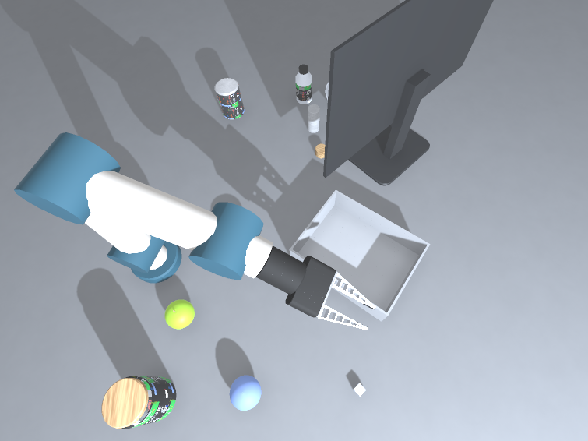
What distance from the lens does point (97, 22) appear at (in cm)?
135.3

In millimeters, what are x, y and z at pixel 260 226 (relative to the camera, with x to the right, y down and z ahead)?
(-59, 10, 582)

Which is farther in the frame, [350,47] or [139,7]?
[139,7]

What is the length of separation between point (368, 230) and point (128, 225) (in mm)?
592

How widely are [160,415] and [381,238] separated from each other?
0.646 m

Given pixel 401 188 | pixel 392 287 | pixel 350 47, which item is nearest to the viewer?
pixel 350 47

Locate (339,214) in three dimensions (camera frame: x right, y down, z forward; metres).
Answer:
(0.125, -0.016, 0.911)

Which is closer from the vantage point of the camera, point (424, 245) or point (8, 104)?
point (424, 245)

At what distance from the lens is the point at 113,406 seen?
0.597 meters

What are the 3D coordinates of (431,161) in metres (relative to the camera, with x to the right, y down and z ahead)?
(0.408, -0.175, 0.978)

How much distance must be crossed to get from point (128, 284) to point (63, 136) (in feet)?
1.576

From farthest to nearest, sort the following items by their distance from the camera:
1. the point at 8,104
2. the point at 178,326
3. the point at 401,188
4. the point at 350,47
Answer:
the point at 8,104, the point at 401,188, the point at 178,326, the point at 350,47

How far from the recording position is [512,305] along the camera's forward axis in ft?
2.588

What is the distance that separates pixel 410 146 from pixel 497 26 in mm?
694

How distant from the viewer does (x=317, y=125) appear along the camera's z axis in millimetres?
1021

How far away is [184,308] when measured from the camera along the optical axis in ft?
2.504

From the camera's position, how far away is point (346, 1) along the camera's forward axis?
134.1 centimetres

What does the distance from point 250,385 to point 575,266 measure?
83.5 centimetres

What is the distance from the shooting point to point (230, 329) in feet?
2.601

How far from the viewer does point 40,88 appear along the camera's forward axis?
47.03 inches

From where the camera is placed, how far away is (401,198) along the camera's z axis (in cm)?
92.8

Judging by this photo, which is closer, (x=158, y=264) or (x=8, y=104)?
(x=158, y=264)

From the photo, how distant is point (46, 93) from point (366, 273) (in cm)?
127.9
